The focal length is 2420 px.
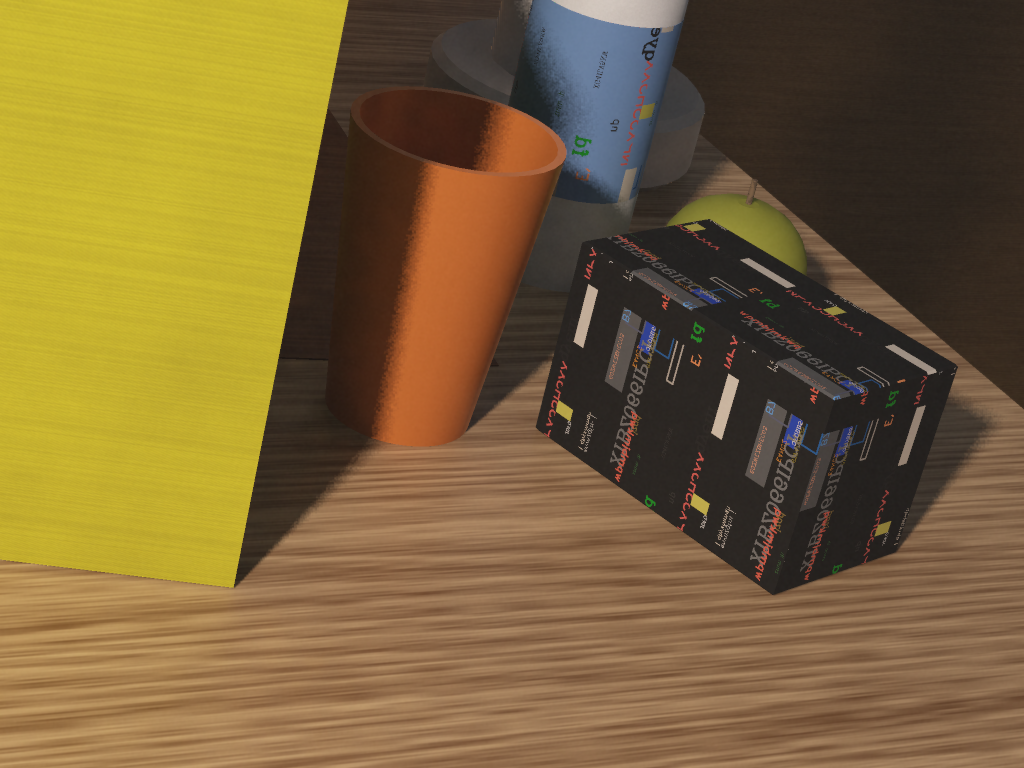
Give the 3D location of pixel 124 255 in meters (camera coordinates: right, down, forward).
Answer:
(-0.108, -0.036, 0.677)

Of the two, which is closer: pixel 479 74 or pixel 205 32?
pixel 205 32

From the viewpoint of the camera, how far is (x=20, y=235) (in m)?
0.670

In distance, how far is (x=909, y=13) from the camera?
4168 millimetres

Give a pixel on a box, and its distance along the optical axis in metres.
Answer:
(743,401), 0.794 metres

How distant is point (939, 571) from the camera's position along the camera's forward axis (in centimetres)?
84.0

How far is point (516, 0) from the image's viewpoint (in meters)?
1.087

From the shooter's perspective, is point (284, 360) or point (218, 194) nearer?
point (218, 194)

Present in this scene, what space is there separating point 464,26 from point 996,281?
82.73 inches

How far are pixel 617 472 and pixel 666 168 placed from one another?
288mm

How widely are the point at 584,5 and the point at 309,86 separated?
11.38 inches

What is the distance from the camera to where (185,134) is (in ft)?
2.171

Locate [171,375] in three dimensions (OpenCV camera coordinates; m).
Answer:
(-0.098, -0.002, 0.696)

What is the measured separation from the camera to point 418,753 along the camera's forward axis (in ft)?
2.226

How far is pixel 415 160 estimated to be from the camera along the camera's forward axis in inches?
30.70

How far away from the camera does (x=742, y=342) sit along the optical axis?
0.790 metres

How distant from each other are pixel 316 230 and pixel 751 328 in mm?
244

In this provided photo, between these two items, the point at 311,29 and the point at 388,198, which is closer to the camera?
the point at 311,29
